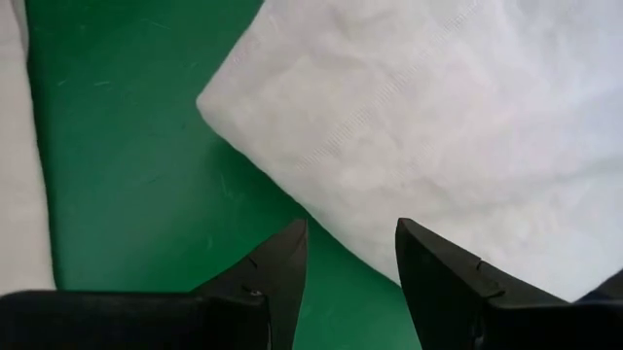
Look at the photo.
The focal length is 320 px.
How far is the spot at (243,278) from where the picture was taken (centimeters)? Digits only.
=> 6.4
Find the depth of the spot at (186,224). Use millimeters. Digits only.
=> 183
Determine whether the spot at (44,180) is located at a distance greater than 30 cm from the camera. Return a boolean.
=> False
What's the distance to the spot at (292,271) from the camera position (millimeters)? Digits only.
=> 78
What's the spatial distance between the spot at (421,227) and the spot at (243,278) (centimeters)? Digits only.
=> 5.8
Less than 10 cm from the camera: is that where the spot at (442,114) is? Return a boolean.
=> False
